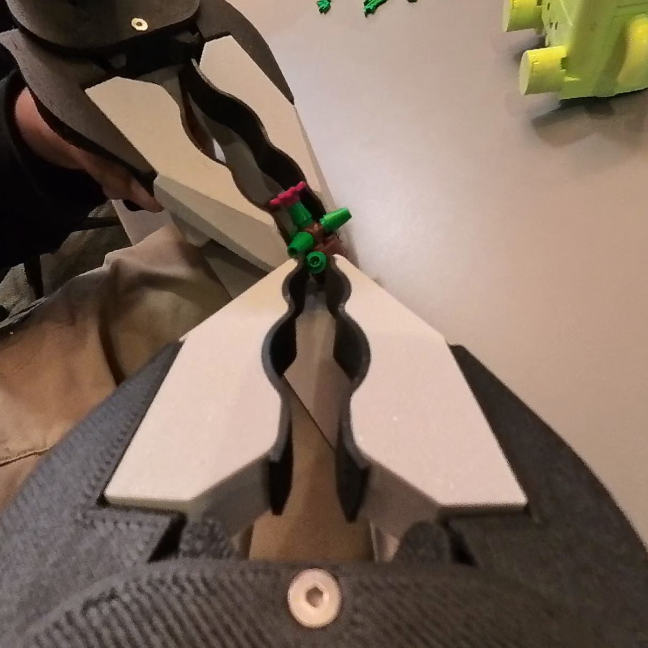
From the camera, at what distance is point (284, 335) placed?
0.10m

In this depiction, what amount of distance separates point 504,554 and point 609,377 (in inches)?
3.34

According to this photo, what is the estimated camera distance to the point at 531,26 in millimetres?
187

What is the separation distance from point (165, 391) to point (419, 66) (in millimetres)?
221

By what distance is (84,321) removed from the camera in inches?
12.36

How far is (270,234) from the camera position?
15.6 centimetres

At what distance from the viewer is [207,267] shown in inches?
13.01

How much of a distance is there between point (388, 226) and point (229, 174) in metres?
0.07

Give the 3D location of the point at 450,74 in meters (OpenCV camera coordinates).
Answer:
(0.063, -0.127, 0.211)

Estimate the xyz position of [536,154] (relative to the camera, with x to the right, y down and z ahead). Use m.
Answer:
(0.083, -0.068, 0.168)

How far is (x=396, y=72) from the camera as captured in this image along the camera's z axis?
22.9 centimetres

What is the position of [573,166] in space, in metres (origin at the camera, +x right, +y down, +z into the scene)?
(0.092, -0.059, 0.158)

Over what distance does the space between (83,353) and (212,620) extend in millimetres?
294

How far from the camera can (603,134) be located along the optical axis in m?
0.16

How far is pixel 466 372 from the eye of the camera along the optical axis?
8.8 centimetres

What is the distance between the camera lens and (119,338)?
31.6 centimetres
